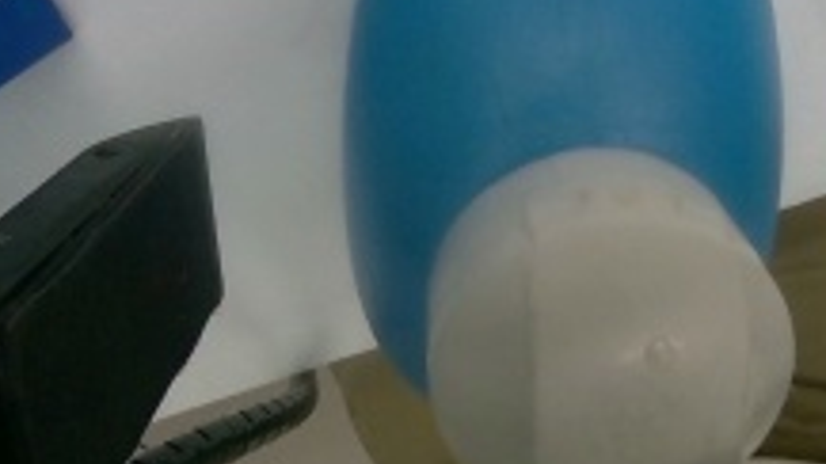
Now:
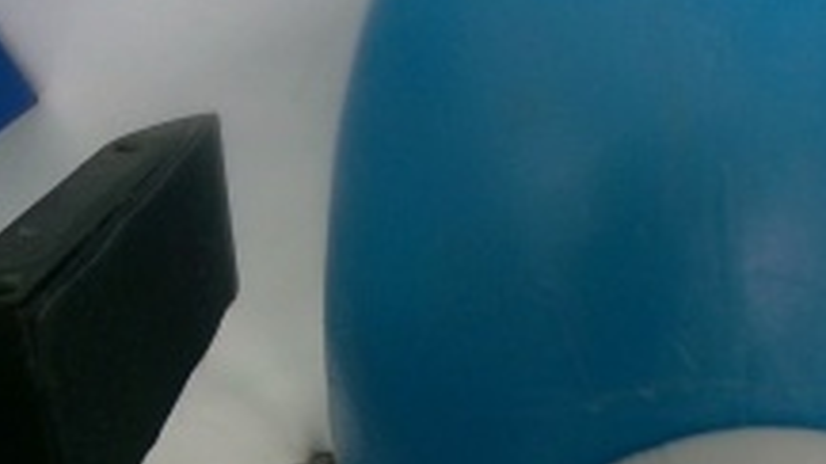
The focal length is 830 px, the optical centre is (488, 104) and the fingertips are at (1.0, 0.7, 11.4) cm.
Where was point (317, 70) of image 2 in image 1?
[321, 20]
